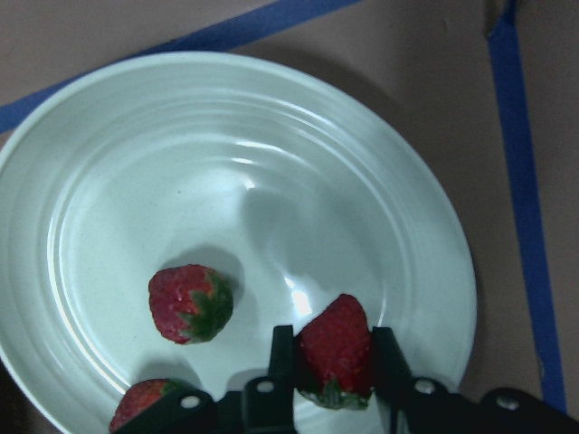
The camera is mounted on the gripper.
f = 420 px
For the point at [422, 337] versus the point at [122, 88], closer to the camera is the point at [122, 88].
In camera coordinates, the point at [308, 106] has a depth of 14.8 centimeters.
The z-distance from the camera to the point at [262, 44] is 15.4 centimeters.
